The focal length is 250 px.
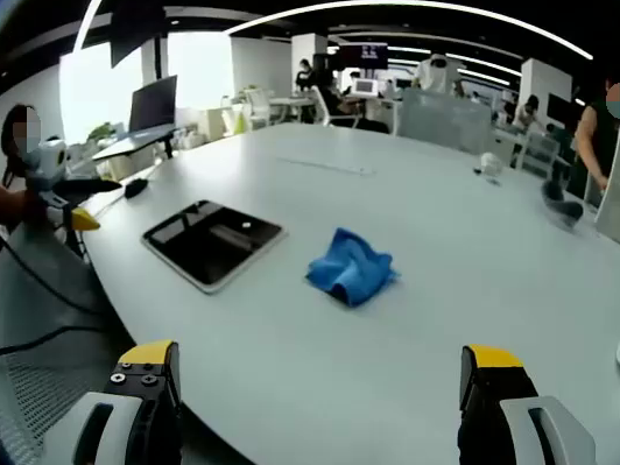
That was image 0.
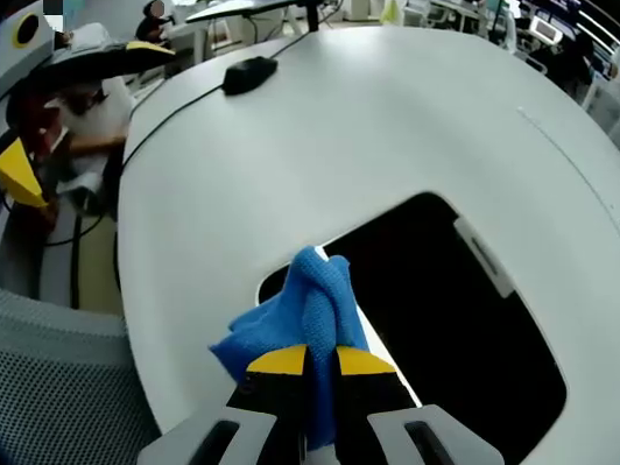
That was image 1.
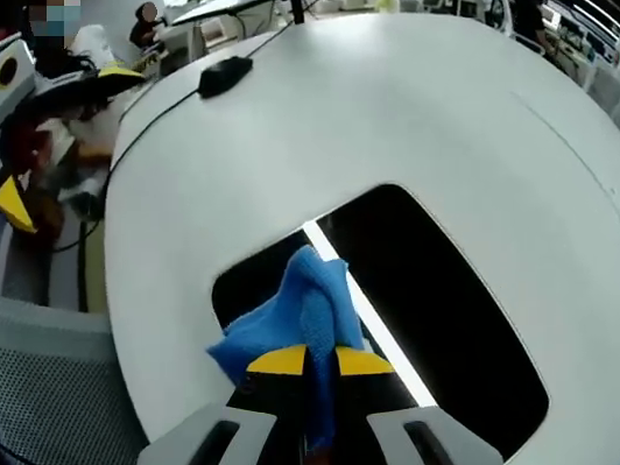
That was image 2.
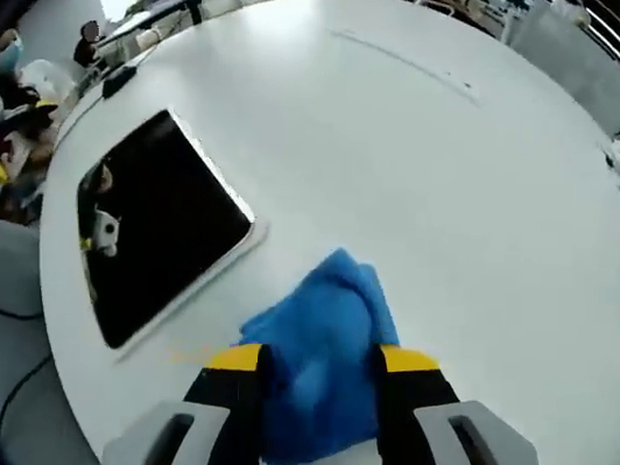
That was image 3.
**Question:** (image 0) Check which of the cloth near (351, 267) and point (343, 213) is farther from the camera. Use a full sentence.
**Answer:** Measured from the camera, the farther of the cloth near (351, 267) and point (343, 213) is point (343, 213).

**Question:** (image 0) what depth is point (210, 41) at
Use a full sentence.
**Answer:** Looking through the camera, point (210, 41) is about 3.95 metres away.

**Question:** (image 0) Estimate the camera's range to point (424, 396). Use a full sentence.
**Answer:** The camera's distance to point (424, 396) comes out to 0.17 metres.

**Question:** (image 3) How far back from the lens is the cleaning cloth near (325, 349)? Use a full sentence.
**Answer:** The depth of the cleaning cloth near (325, 349) is 0.10 metres.

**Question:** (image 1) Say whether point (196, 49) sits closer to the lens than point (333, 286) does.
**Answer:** No

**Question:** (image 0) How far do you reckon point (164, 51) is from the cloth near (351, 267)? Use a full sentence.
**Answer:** Measured in 3D, the distance from point (164, 51) to the cloth near (351, 267) is 5.71 metres.

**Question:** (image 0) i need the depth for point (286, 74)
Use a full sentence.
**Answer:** The camera is separated from point (286, 74) by 5.75 metres.

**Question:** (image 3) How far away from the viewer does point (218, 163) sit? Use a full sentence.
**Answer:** From the lens, point (218, 163) is about 0.19 metres away.

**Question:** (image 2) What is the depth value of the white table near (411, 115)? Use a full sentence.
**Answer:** The camera depth at the white table near (411, 115) is 0.22 metres.

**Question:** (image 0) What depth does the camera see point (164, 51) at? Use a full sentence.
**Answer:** In camera coordinates, point (164, 51) has a depth of 3.35 metres.

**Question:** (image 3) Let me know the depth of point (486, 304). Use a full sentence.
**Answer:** Point (486, 304) sits 0.13 metres from the camera.

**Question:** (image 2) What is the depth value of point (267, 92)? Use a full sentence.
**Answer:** The camera's distance to point (267, 92) comes out to 0.27 metres.

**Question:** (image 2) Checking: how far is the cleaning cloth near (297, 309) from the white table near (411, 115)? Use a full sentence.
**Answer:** The straight-line distance between the cleaning cloth near (297, 309) and the white table near (411, 115) is 0.22 metres.

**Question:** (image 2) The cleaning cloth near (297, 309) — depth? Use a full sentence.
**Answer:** The cleaning cloth near (297, 309) lies at roughly 0.12 metres from the camera.

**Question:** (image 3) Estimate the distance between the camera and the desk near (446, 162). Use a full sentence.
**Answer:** Looking through the camera, the desk near (446, 162) is about 0.18 metres away.

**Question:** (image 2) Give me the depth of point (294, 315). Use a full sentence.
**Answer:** From the look of it, point (294, 315) is 0.12 metres from the camera.

